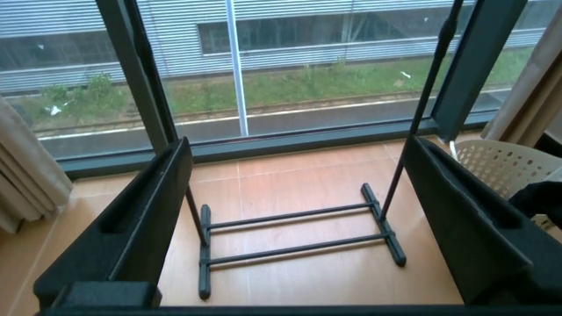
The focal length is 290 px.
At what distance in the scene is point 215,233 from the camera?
116.6cm

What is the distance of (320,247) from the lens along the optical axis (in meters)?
1.108

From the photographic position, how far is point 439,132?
5.093 feet

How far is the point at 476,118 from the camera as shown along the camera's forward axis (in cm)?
158.4

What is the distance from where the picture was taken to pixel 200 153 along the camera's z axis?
142.4 centimetres
